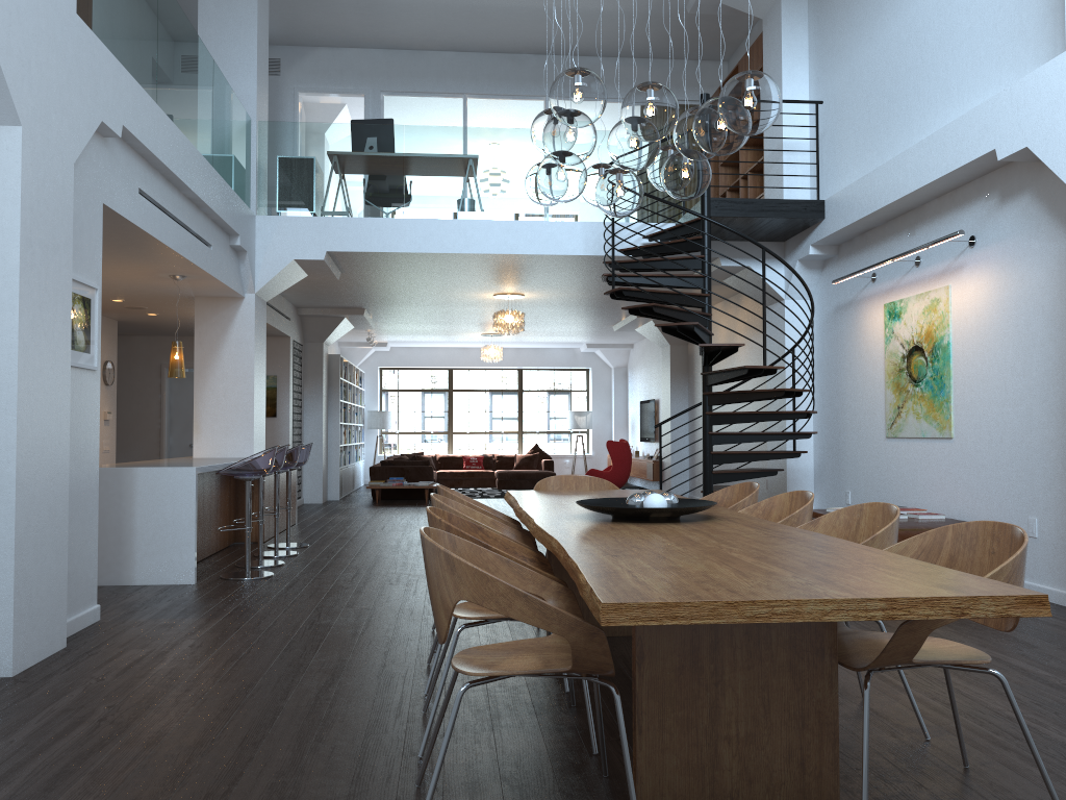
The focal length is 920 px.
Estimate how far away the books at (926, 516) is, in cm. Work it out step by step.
Opposite edges: (907, 515), (945, 517)
Physical size ≈ 29.1 cm
Size in pixels = sqrt((945 - 907)^2 + (517 - 515)^2) = 38 px
Depth = focal length * physical size / size in pixels = 920 * 29.1 / 38 = 704.5 cm
